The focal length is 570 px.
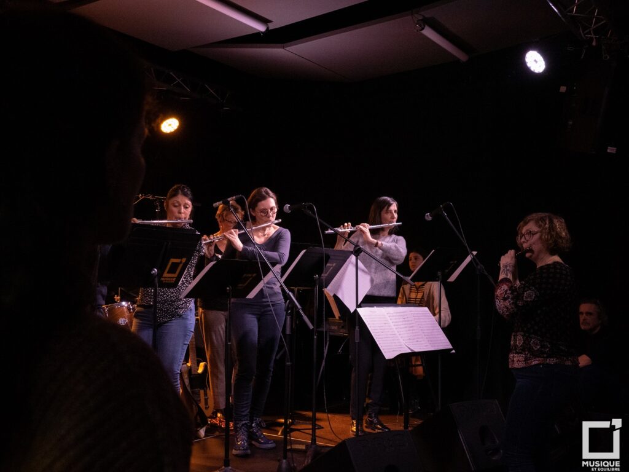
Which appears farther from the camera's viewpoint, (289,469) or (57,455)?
(289,469)

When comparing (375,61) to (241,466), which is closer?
(241,466)

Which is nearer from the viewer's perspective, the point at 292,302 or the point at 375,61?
the point at 292,302

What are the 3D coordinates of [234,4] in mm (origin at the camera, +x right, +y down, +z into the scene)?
(-679, -1960, 4852)

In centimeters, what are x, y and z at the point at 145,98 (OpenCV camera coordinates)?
(-18, -14, 60)

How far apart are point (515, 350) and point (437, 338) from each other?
1.04 meters

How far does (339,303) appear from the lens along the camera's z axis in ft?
16.3

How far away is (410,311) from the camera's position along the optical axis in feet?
13.2

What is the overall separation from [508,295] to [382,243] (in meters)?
1.85

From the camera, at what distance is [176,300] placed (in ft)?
12.1

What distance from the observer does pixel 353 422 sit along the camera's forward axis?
4.57 m

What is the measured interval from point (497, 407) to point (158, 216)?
3.87 meters

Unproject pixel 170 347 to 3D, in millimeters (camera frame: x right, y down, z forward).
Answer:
(-918, 711, 3648)

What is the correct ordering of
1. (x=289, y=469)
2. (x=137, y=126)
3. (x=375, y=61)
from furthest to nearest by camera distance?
(x=375, y=61), (x=289, y=469), (x=137, y=126)

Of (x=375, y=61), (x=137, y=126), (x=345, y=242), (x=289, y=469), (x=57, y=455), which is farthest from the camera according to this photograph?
(x=375, y=61)

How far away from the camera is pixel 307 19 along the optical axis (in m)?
5.77

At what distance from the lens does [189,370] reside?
4.93m

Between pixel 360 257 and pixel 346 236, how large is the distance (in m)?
0.66

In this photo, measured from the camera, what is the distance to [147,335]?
361 cm

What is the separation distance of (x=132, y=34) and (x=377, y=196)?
3348 millimetres

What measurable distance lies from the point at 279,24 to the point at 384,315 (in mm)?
2990

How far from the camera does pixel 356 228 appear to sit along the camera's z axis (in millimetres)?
4812

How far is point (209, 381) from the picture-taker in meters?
5.05
